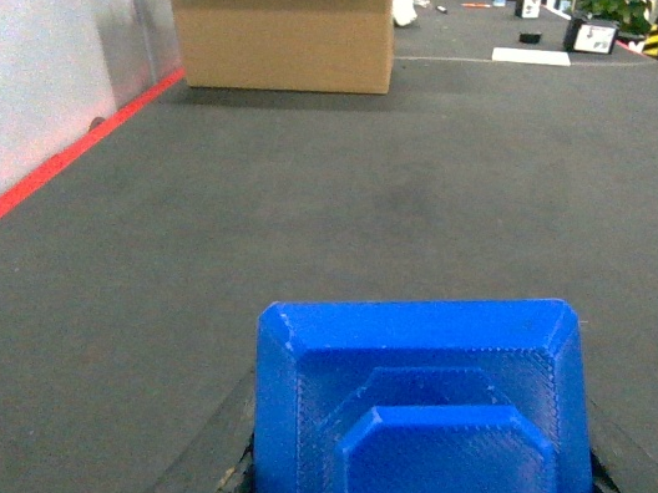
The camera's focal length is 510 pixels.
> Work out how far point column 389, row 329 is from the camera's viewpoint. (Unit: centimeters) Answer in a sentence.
From the viewpoint of this photo, point column 389, row 329 is 7.0 cm away.
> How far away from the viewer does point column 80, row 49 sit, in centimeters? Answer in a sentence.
The camera is separated from point column 80, row 49 by 93.2 cm.
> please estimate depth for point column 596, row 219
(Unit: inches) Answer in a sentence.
Point column 596, row 219 is at a depth of 25.6 in.
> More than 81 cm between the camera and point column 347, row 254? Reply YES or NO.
NO
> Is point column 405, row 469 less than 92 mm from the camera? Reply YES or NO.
YES
